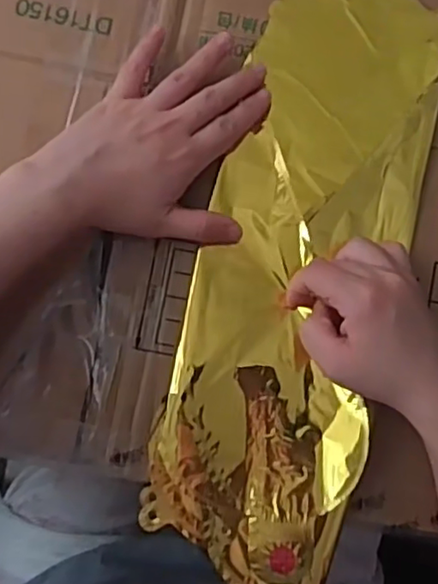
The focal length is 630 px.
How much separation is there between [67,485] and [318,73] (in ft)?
1.224

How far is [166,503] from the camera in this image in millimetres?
397

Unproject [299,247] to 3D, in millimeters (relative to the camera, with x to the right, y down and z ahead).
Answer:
(52, -29, 402)

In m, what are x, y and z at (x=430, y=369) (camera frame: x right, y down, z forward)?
(0.120, 0.044, 0.350)

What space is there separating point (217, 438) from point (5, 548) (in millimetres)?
257

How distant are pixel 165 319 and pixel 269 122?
0.475 feet

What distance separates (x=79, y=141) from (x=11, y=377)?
0.153m

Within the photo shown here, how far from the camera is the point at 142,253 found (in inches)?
16.00

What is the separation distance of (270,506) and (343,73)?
284 millimetres

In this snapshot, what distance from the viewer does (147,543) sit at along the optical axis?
51.5 centimetres

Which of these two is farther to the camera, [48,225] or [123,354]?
[123,354]

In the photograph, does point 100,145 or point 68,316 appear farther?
point 68,316

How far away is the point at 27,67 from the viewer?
0.410 meters

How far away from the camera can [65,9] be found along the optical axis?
41.9 centimetres

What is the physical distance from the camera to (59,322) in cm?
40.7

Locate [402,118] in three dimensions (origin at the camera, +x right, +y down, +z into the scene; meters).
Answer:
(0.120, -0.113, 0.403)

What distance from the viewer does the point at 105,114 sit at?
15.13 inches

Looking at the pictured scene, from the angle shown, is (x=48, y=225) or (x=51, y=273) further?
(x=51, y=273)

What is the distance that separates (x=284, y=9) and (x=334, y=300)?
20.6 centimetres

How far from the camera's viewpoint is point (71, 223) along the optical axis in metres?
0.359

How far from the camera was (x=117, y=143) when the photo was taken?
36.9cm
